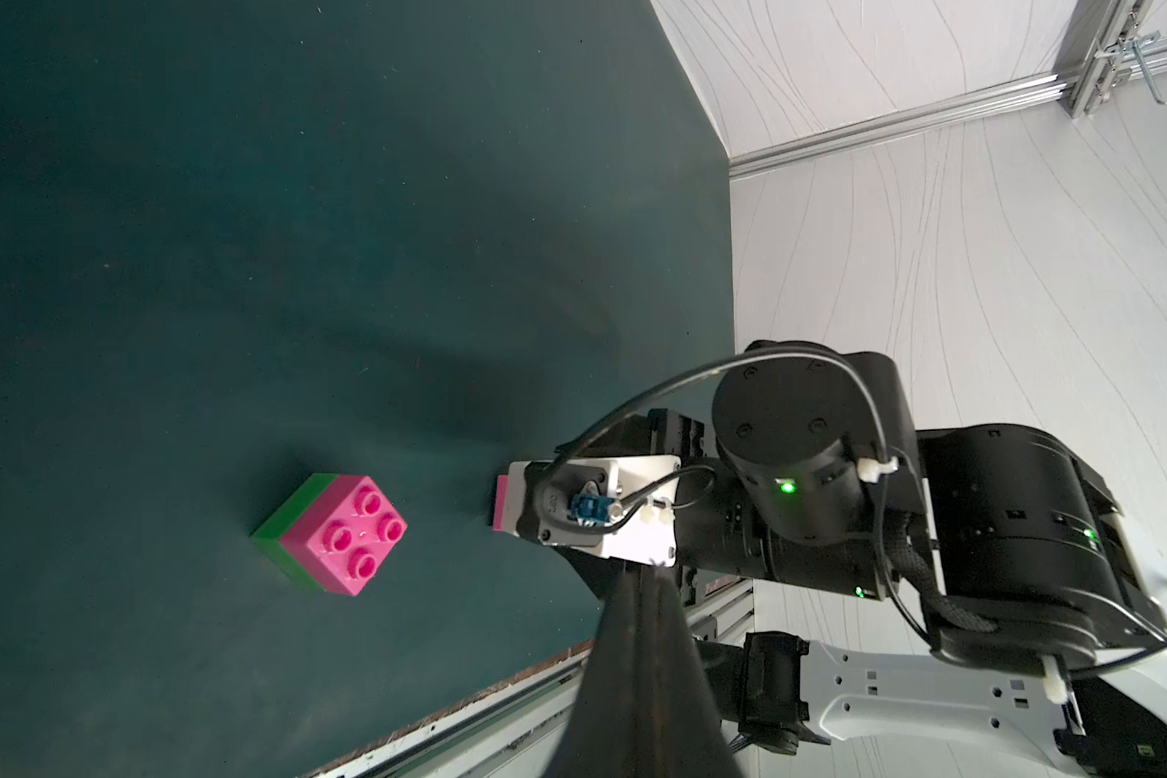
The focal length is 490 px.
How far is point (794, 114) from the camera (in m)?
0.888
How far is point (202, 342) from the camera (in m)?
0.189
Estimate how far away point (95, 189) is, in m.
0.168
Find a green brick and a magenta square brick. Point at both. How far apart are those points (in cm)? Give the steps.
Green brick: at (281, 517), depth ~ 20.0 cm
Magenta square brick: at (348, 536), depth ~ 19.1 cm
Offset in the image plane ~ 3.3 cm
Depth offset = 20.0 - 19.1 = 0.9 cm
Total distance = sqrt(offset in the image plane**2 + depth offset**2) = sqrt(3.3**2 + 0.9**2) = 3.4 cm
